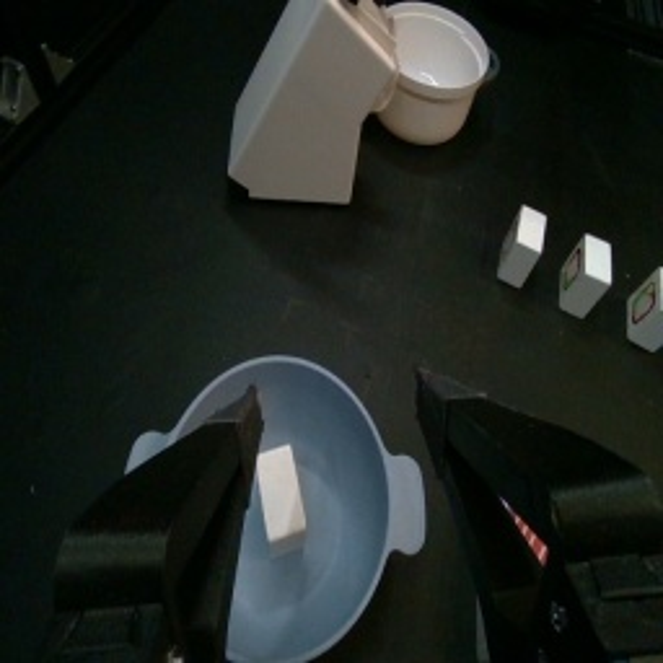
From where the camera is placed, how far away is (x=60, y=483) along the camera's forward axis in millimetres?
271

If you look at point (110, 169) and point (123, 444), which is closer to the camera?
point (123, 444)

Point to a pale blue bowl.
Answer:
(343, 498)

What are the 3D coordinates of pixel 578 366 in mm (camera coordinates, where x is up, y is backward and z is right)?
(-21, -347, 212)

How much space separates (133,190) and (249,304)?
15.3cm

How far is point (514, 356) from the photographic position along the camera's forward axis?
34.5cm

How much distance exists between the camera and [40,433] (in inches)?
11.15

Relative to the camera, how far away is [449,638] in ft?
0.825

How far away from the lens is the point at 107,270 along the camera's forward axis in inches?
13.55

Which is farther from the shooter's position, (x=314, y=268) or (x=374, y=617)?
(x=314, y=268)

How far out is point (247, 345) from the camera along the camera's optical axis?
0.326 meters

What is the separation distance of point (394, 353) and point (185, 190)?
23.2 cm

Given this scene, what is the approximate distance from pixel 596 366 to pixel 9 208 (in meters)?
0.531

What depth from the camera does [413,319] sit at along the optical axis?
1.154ft

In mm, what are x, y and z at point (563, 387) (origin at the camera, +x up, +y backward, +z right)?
(-33, -337, 192)

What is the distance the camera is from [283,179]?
1.247ft

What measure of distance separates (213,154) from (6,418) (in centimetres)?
25.0
